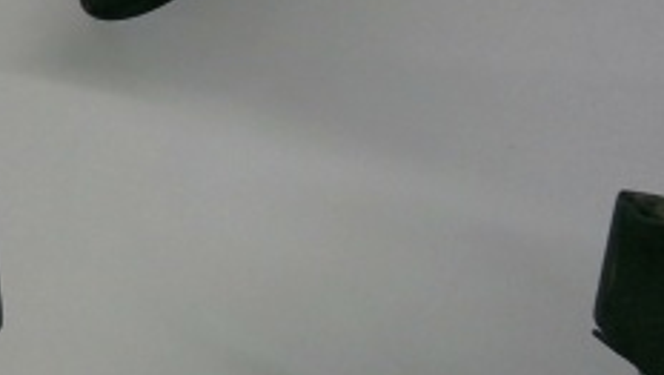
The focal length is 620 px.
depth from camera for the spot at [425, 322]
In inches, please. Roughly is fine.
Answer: That's 6 in.
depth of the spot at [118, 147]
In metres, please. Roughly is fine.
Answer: 0.23 m from the camera.
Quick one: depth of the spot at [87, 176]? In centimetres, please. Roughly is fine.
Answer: Around 23 cm.
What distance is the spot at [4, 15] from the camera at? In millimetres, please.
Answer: Looks like 332 mm.
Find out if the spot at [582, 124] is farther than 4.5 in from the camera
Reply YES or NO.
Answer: YES
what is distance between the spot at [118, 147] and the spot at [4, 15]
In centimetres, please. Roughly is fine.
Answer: approx 17 cm
